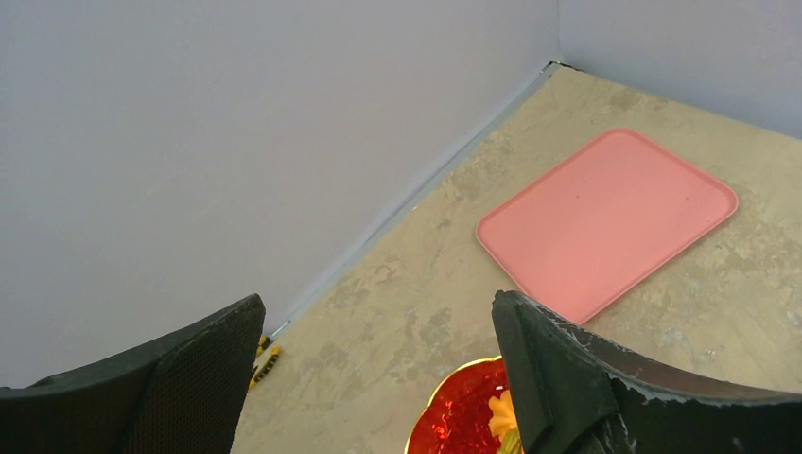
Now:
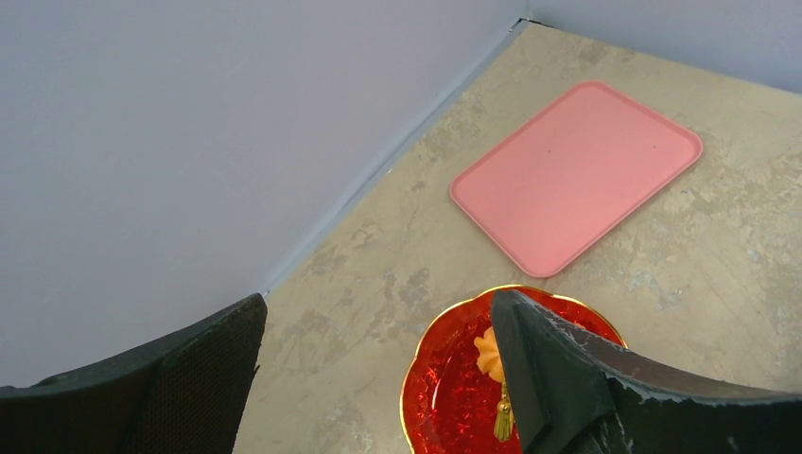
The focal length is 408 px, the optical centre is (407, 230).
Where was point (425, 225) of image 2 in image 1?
[448, 264]
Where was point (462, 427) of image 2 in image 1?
out of view
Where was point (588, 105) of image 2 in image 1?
[619, 152]
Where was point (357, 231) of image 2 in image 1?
[381, 266]
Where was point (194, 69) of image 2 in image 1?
[235, 107]
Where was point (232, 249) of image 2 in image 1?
[257, 278]
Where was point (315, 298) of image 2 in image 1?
[335, 331]
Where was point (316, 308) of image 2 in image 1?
[335, 342]
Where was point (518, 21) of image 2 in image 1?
[549, 63]
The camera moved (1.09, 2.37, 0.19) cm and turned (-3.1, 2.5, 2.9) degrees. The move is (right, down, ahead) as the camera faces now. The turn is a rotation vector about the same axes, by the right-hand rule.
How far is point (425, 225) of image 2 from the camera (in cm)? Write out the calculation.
Same point in image 1: (448, 264)
Lens distortion: small
Corrected for the turn = (448, 264) rotated by (3.1, -2.5, -2.9) degrees = (431, 240)
Disparity in y = 240 - 225 = 15 px
Pixels from centre = 240 - 230 = 10 px
Depth = (focal length × move down - pixels from centre × move ahead) / disparity = (408 × 2.37 - 10 × 0.19) / 15 = (966.96 - 1.9) / 15 = 965.06 / 15 = 64.3 cm
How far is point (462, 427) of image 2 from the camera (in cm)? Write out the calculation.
Same point in image 1: out of view, so can't triangulate
Depth by eye ≈ 27.6 cm
